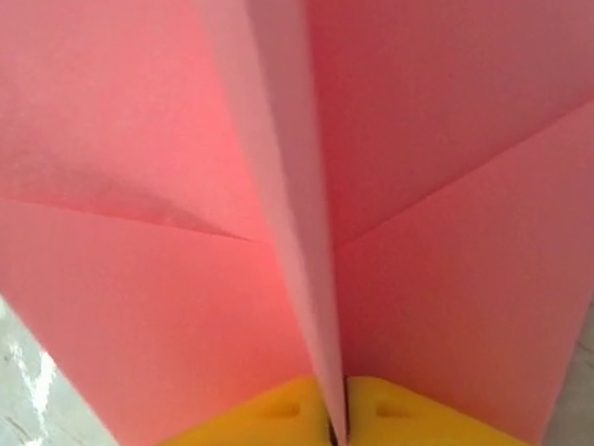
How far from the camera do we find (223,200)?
8.9 centimetres

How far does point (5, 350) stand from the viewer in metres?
0.166

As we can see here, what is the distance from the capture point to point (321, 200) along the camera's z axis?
8.4cm

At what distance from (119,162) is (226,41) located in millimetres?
23

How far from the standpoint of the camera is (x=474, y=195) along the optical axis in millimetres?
75

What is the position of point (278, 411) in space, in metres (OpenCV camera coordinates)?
(-0.002, 0.024, 0.081)

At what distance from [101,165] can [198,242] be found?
0.057ft

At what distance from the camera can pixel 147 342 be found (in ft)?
0.317

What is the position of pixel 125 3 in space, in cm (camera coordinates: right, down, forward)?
(-2.4, -3.0, 8.5)

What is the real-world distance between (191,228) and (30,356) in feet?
0.296

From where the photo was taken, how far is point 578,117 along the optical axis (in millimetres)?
67

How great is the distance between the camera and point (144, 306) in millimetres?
94

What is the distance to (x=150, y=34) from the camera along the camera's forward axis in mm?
86
